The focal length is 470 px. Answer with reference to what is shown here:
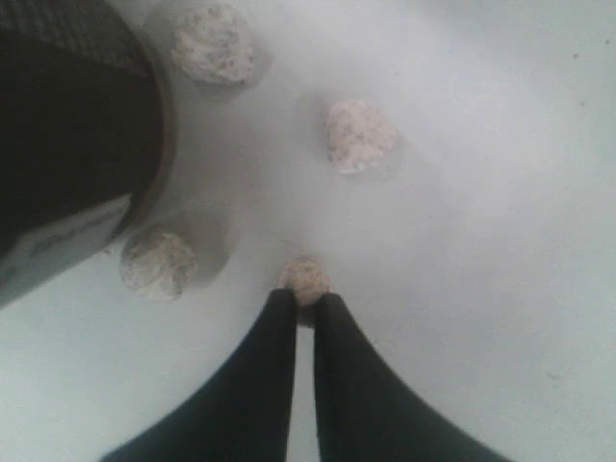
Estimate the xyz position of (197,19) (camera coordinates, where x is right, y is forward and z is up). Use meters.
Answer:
(-0.026, 0.112, 0.045)

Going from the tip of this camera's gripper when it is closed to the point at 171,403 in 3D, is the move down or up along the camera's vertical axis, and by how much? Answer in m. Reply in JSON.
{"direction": "down", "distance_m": 0.023}

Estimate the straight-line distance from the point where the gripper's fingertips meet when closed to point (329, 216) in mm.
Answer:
33

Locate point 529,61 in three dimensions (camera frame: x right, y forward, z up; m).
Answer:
(0.059, 0.127, 0.039)

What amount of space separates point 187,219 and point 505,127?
9.0 cm

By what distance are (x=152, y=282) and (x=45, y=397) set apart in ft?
0.170

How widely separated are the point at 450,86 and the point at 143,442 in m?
0.108

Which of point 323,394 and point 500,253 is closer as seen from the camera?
point 323,394

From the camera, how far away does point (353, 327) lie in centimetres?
10.1

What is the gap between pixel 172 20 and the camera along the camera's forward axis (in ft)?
0.405

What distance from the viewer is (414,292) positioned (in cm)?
13.4

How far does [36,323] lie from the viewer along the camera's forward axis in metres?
0.133

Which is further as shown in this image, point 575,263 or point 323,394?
point 575,263

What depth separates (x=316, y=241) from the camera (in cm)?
13.2

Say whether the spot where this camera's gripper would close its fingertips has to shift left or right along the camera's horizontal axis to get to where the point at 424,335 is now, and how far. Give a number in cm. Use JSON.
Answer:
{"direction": "right", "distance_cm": 3.4}

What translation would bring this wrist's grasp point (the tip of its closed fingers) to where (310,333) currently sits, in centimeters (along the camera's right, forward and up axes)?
(0.2, 1.4, -0.3)

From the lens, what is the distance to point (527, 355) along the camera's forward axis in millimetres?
137

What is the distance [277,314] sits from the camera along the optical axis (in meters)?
0.105

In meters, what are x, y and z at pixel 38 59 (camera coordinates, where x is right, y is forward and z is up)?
(-0.037, 0.065, 0.021)

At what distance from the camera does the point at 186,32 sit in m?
0.113

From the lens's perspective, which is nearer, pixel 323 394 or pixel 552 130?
pixel 323 394

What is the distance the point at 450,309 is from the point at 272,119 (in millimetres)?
73

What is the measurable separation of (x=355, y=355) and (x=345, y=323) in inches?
0.53

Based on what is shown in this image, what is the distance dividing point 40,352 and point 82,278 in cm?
2.5

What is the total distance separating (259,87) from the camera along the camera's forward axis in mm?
126
